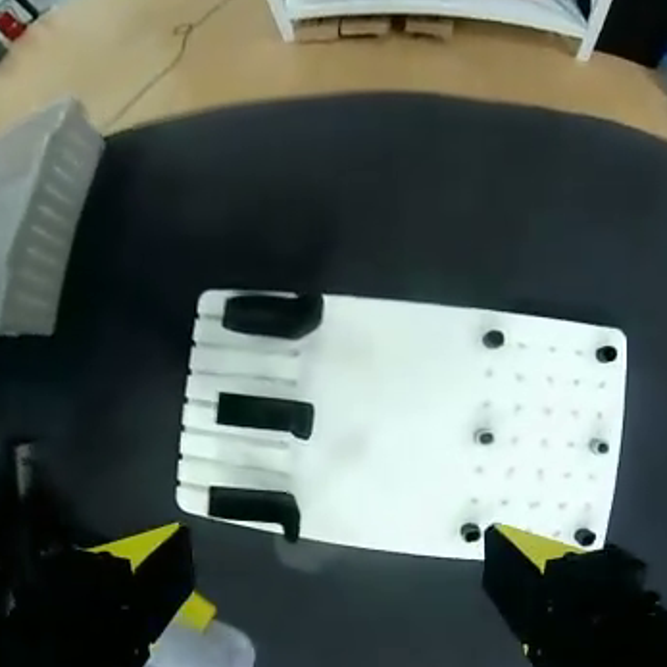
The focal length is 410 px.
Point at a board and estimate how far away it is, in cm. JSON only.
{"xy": [398, 431], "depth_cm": 24.6}
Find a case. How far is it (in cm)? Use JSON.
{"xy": [200, 664], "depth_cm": 10.2}
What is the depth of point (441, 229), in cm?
25.6
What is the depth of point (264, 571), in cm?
25.9
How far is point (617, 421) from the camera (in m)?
0.227
